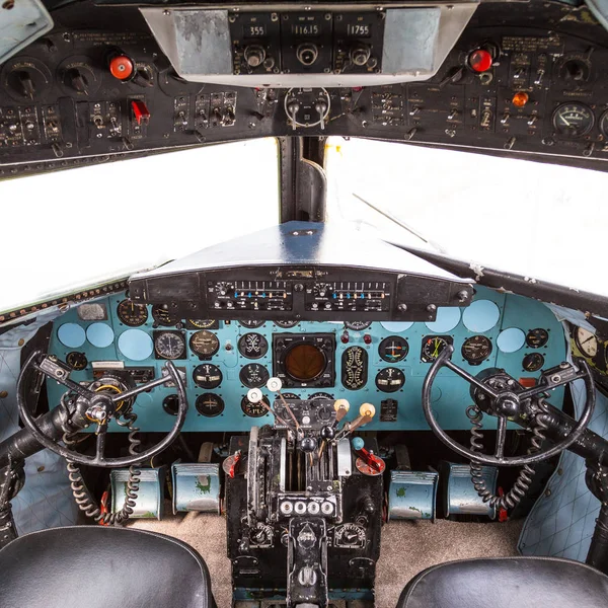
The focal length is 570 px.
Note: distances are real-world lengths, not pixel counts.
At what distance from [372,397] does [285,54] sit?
177 centimetres

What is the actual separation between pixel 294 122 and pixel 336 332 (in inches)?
38.5

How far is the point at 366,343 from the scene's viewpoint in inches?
107

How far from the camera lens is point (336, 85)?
74.7 inches

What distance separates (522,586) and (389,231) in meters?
1.71

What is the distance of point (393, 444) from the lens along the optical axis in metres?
3.25

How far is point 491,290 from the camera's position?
101 inches

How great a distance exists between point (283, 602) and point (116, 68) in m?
2.32

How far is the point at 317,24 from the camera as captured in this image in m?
1.58

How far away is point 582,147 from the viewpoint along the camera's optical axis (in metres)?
2.02

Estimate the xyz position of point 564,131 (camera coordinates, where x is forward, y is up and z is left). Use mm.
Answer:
(2008, 613, -925)

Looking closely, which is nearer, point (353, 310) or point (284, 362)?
point (353, 310)

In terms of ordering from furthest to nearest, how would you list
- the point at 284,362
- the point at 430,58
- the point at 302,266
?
1. the point at 284,362
2. the point at 302,266
3. the point at 430,58

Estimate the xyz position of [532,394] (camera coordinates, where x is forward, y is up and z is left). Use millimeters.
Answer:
(2172, -348, -877)

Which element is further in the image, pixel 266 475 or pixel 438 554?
pixel 438 554

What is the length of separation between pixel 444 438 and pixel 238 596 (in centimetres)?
123

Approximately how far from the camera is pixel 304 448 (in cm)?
210

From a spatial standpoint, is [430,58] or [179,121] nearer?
[430,58]

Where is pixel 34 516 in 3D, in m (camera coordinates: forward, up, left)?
(2.66, -1.00, 1.26)

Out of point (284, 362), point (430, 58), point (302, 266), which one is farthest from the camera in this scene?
point (284, 362)

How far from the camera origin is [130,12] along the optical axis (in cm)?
177

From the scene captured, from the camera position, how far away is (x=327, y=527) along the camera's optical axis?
220 centimetres

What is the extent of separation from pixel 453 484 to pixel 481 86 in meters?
2.05
